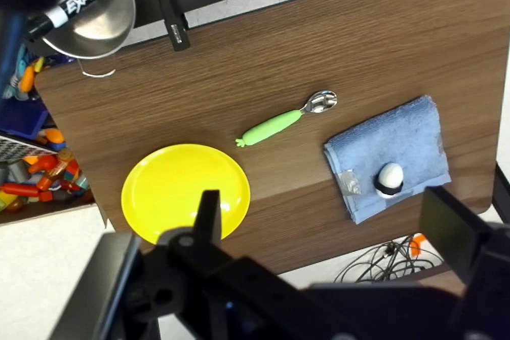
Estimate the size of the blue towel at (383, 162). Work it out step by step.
Physical span: about 17.3 cm
Edges: (337, 184), (441, 136)
Span in the image = sqrt((441 - 337)^2 + (184 - 136)^2) = 115 px
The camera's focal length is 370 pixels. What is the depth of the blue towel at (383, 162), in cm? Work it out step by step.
Depth = focal length * physical span / span in the image = 370 * 17.3 / 115 = 55.7 cm
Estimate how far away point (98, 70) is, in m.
0.46
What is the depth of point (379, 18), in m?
0.49
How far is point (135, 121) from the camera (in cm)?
49.7
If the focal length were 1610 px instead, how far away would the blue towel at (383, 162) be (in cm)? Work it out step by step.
Depth = focal length * physical span / span in the image = 1610 * 17.3 / 115 = 242.2 cm
